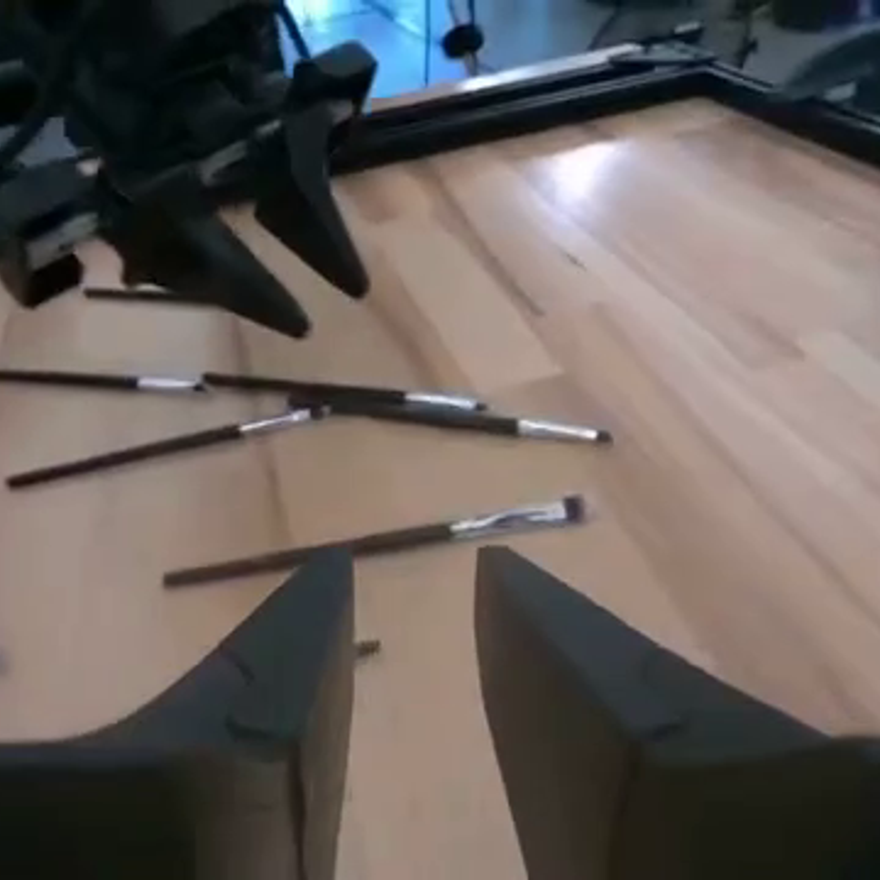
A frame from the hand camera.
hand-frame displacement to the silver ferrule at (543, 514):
6.0 cm to the right, 6.7 cm down, 16.1 cm forward.
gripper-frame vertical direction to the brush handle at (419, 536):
Down.
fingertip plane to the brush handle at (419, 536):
15.7 cm.
